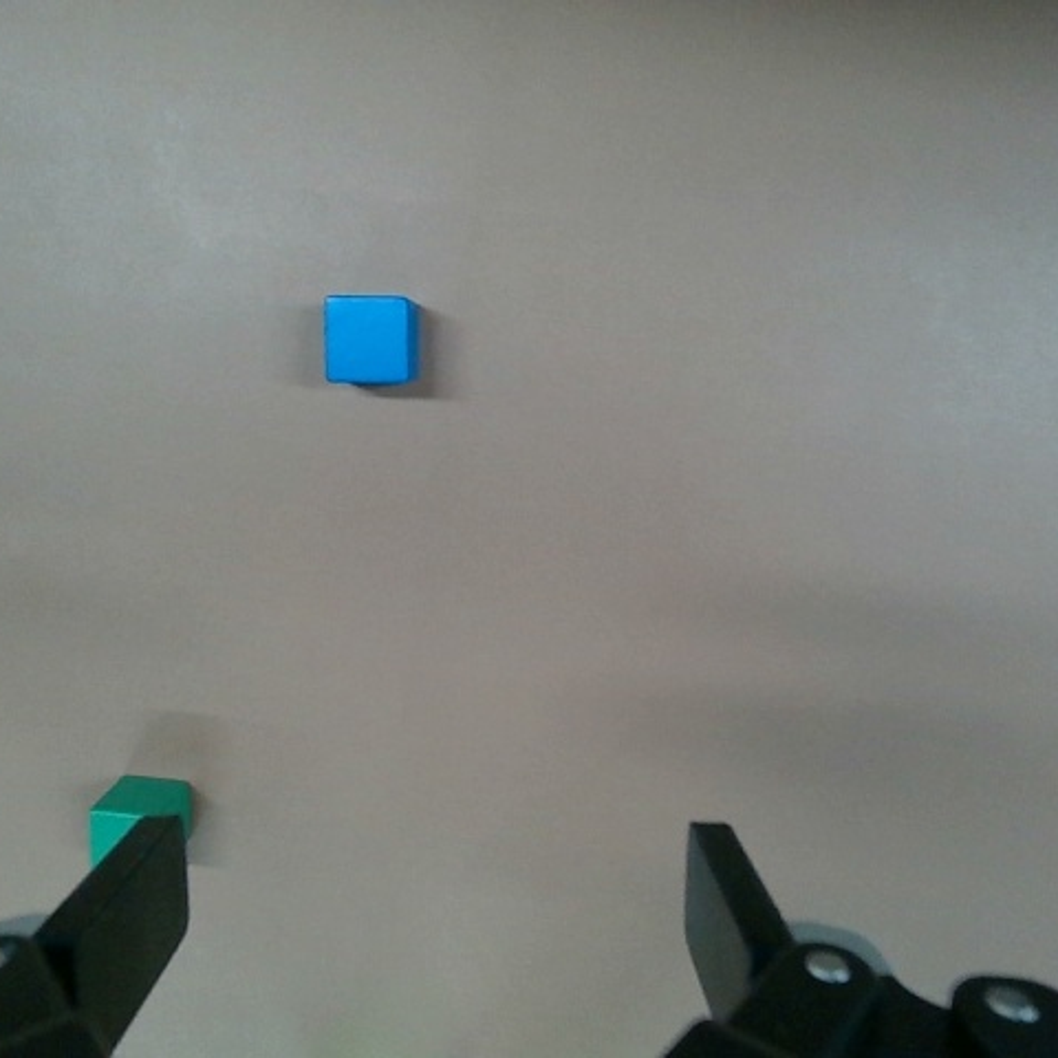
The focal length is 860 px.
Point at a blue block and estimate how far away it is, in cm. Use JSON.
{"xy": [371, 329], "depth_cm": 49.6}
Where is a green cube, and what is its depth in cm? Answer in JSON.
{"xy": [135, 799], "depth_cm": 58.7}
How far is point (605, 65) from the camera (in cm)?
50.3
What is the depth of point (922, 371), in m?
0.528
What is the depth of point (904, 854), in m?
0.591
